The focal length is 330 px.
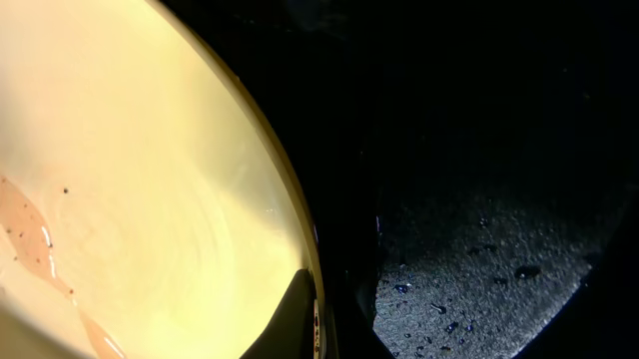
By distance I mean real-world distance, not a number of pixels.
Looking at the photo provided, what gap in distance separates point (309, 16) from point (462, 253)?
6.7 cm

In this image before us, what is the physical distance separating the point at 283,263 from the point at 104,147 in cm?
6.8

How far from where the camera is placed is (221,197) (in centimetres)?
9.8

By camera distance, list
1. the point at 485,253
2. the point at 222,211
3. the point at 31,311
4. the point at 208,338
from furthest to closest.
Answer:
the point at 31,311, the point at 208,338, the point at 222,211, the point at 485,253

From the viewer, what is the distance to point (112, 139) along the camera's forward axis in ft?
0.33

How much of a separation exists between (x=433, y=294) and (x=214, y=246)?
0.224ft

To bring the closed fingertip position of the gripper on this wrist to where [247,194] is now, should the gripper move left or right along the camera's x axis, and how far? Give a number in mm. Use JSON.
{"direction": "left", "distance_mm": 20}

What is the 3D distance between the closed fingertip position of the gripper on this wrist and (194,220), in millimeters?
45

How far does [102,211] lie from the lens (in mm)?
115

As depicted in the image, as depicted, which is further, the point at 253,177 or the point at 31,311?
the point at 31,311

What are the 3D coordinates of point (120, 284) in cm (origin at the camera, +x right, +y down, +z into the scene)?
(-7.7, 4.2, 12.7)

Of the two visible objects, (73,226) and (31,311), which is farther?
(31,311)

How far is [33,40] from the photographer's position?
9.4 centimetres

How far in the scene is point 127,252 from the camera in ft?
0.39

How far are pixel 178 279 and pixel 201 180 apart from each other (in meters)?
0.04

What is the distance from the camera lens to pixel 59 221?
12.4cm

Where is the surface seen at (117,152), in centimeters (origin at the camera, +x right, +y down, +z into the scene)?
(-6.4, -0.8, 10.3)

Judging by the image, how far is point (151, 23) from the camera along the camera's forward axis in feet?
0.27

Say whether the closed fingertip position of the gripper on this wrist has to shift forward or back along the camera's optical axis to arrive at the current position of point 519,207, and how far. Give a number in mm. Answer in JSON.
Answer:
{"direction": "back", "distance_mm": 22}

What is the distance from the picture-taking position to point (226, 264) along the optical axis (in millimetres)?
107

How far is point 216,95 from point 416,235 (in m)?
0.06

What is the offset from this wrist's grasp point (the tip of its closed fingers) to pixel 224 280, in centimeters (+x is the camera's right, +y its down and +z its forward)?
(-3.1, 0.0, 1.5)

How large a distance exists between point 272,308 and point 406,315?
4.3cm

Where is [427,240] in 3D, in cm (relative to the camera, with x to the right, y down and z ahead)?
(2.8, 1.6, 8.2)

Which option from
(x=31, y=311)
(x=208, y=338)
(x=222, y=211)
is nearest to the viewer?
(x=222, y=211)

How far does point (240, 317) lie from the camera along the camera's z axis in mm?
113

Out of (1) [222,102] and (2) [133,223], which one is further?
(2) [133,223]
